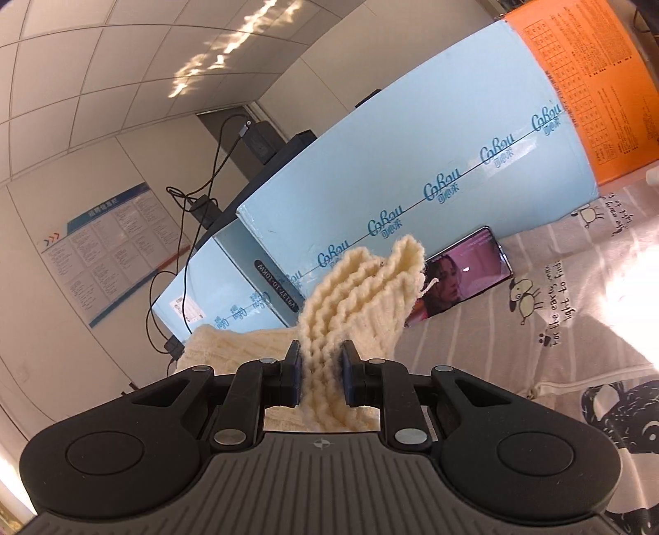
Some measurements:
Point to the long blue box, then give the depth in cm. Don't guess: give "n/a" if it isn't shown.
=> <432, 164>, 33 cm
Point to the printed pinkish-grey bedsheet, then give the depth in cm. Don't guess: give "n/a" if it isn't shown.
=> <576, 329>, 18 cm
At which pixel can you see a dark adapter, and how far away, in cm? Don't guess: give "n/a" if it isn't shown.
=> <259, 138>, 44 cm
Which is farther from the spot the photo was taken from, the spot at pixel <233, 194> or the spot at pixel <382, 136>?
=> the spot at pixel <233, 194>
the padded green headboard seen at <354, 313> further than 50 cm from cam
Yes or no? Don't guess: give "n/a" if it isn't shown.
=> n/a
which is nearer, the wall chart or the spot at pixel <162, 244>
Don't guess: give "n/a" if it isn't shown.
=> the wall chart
What's the depth to the spot at pixel <199, 96>?
=> 281 cm
